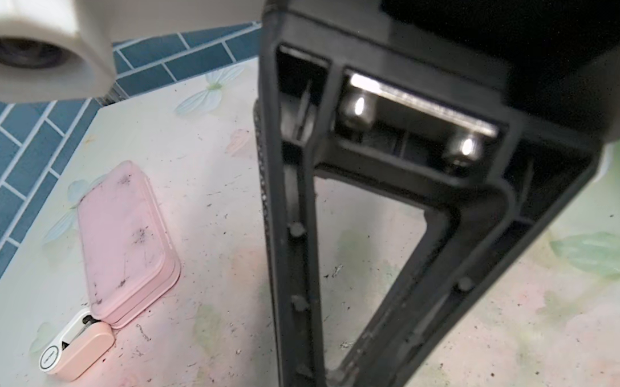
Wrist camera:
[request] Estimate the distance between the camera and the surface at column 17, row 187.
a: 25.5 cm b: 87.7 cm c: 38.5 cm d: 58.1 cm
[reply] d: 58.1 cm
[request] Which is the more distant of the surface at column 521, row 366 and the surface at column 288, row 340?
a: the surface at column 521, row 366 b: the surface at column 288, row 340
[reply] a: the surface at column 521, row 366
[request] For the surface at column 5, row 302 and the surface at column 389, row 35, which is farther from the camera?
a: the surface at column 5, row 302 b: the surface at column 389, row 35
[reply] a: the surface at column 5, row 302
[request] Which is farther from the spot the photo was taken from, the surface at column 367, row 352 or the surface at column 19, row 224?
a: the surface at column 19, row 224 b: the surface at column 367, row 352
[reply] a: the surface at column 19, row 224
